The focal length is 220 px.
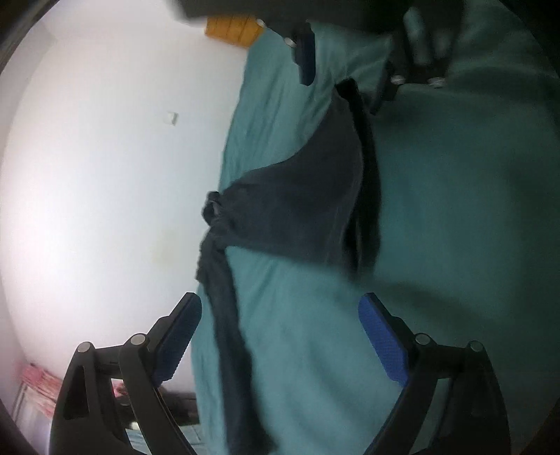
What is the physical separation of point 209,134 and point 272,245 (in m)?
1.323

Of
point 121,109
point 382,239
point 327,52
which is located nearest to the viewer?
point 382,239

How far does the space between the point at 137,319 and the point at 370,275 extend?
1.755 metres

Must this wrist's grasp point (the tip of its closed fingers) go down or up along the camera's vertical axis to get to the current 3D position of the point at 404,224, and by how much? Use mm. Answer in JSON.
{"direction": "up", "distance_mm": 41}

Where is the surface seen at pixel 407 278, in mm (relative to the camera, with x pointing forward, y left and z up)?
(121, -84, -29)

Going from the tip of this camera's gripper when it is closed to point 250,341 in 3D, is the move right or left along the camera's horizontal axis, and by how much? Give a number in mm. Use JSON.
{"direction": "left", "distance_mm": 47}

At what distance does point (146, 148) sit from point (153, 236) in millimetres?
616

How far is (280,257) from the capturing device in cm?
28.8

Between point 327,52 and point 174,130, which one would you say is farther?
point 174,130

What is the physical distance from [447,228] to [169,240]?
1.524 meters

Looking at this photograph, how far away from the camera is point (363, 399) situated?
11.7 centimetres

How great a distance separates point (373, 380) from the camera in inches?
4.62

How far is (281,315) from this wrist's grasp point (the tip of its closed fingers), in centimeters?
14.2

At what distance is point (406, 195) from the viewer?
13.1 cm

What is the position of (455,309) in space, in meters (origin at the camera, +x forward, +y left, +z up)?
(0.085, -0.099, -0.042)

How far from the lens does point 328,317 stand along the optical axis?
181 mm

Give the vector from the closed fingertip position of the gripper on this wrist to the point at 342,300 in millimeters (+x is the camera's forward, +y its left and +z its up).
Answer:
(42, -54, -22)

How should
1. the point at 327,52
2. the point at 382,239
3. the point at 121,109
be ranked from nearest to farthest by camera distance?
the point at 382,239 < the point at 327,52 < the point at 121,109

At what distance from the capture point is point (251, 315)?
1.128 ft

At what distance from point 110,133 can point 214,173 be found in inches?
34.25

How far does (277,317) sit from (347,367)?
0.134 meters

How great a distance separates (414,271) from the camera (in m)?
0.117

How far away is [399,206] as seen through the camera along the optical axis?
0.446 ft

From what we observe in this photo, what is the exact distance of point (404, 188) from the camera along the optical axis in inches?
5.27

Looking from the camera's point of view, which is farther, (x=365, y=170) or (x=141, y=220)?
(x=141, y=220)

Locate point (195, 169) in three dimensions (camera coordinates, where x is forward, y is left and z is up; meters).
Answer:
(1.351, 0.573, 0.439)

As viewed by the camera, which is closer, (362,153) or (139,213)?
(362,153)
